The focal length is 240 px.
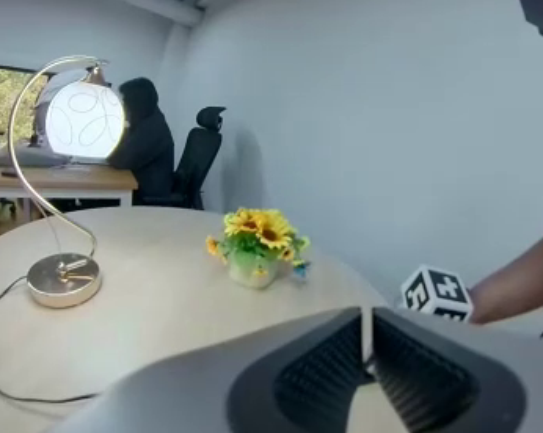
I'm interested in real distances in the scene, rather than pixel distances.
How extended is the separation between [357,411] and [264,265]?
32.0cm

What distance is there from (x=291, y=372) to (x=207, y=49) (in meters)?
2.90

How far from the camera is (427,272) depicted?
0.26 meters

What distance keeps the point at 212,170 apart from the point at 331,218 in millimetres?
1274

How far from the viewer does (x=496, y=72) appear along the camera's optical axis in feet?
1.64

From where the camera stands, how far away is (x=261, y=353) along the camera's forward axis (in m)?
0.08

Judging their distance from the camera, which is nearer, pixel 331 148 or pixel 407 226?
pixel 407 226

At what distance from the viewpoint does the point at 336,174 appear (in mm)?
1089

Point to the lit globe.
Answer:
[85,118]

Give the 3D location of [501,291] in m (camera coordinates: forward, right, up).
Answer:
(0.210, 0.289, -0.110)

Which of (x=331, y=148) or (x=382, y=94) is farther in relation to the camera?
(x=331, y=148)

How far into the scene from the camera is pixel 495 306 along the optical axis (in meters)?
0.21

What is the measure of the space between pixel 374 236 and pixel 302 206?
0.44 metres

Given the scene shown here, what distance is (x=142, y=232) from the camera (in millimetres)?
700

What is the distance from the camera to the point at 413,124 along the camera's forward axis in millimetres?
781

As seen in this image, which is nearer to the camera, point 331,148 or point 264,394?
point 264,394

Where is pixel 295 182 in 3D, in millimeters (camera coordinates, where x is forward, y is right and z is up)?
(1300, 129, 185)

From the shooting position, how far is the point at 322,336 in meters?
0.08
